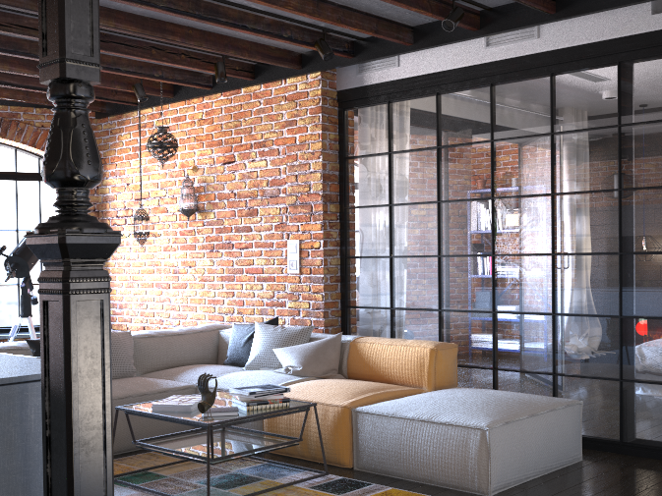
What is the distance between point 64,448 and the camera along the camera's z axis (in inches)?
92.6

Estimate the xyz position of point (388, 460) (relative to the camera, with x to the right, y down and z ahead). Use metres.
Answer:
(0.31, 1.14, 4.65)

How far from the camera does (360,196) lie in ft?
21.4

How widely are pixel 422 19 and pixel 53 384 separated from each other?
404 centimetres

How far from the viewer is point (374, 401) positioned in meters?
5.04

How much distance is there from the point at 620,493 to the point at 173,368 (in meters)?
3.23

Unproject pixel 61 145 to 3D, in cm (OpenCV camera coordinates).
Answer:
(-74, -28, 238)

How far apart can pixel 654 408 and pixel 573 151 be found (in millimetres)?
1599

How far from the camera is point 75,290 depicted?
237 centimetres

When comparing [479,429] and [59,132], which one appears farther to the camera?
[479,429]

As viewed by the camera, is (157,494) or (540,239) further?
(540,239)

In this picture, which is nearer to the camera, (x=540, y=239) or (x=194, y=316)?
(x=540, y=239)

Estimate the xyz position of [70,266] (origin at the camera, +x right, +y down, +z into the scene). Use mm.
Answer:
(-714, 51, 2373)

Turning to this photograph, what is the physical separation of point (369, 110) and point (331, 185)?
0.62 m

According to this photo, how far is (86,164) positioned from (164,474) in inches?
109

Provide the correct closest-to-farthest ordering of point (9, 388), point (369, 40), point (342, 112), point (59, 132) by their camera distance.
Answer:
point (59, 132) → point (9, 388) → point (369, 40) → point (342, 112)

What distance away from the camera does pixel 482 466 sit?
4.27 meters

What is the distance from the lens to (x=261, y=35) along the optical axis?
18.3 feet

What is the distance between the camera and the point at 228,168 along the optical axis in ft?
23.6

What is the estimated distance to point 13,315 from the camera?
43.5 meters

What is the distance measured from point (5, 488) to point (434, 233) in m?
4.00

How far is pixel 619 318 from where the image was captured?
5177 millimetres

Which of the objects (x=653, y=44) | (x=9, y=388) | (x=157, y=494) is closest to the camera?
(x=9, y=388)
